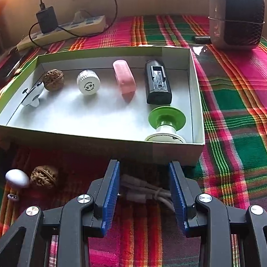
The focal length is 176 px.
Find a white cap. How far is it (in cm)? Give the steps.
Position in the image: (88, 83)
Edges: (78, 86), (99, 78)
Size in pixels = √((99 − 78)² + (86 − 78)²) = 22 px
Real size ≈ 2.7 cm
Distance = focal length × real size / size in pixels = 176 × 2.7 / 22 = 21.6 cm
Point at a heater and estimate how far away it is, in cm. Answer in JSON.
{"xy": [237, 16], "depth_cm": 22.1}
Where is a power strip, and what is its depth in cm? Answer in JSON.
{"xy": [63, 34], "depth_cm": 36.1}
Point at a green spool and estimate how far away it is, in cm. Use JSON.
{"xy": [166, 120], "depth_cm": 15.1}
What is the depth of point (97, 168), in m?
0.148
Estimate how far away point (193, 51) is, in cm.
27.7
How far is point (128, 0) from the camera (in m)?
0.413
